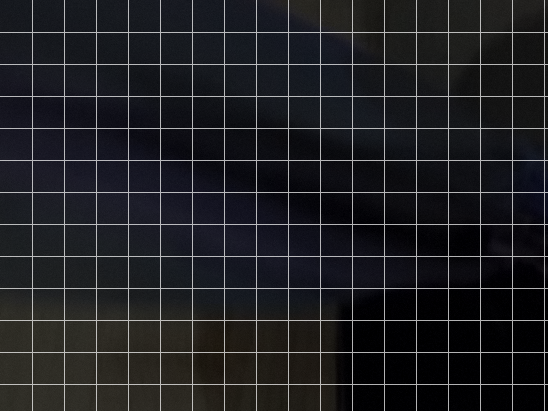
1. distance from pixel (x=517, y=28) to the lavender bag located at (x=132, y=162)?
Approximately 7.4 in
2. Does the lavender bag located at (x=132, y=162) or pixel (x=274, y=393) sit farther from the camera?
Pixel (x=274, y=393)
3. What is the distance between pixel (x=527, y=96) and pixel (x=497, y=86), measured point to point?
Approximately 0.6 in
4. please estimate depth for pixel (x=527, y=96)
Approximately 10.5 in
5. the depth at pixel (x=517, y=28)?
Approximately 10.6 in
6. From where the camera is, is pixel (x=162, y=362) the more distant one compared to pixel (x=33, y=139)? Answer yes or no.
Yes
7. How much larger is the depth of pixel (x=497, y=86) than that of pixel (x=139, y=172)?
Approximately 3.0 in
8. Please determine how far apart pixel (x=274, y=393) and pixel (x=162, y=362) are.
Approximately 1.8 in
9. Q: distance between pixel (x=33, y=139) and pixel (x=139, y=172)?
Approximately 1.4 in
